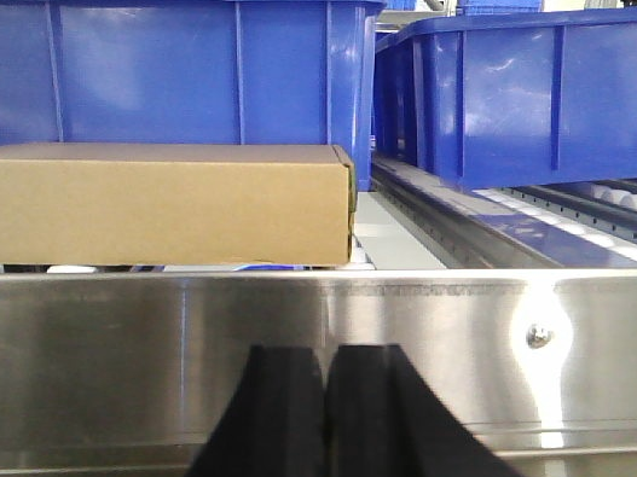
Q: How far apart are point (x=585, y=57) and point (x=239, y=319) in real space, point to point, in cm?
A: approximately 51.2 cm
Q: At what distance from the camera does point (x=239, y=319) appear, in cm?
A: approximately 23.7 cm
Q: Could you estimate how far point (x=196, y=335) is from the camera, in cm?
A: approximately 23.5 cm
Q: What's the depth of point (x=585, y=57) in this frame, in cm?
A: approximately 59.6 cm
Q: Let me know the depth of point (x=490, y=330). Answer in cm.
A: approximately 23.9 cm
Q: What depth does the camera see point (x=560, y=403) at, in cm?
A: approximately 25.1 cm
Q: Check whether the distance from the camera to point (x=162, y=251) exceeds 20 cm.
A: yes
Q: the depth at point (x=245, y=230), in cm?
A: approximately 31.1 cm
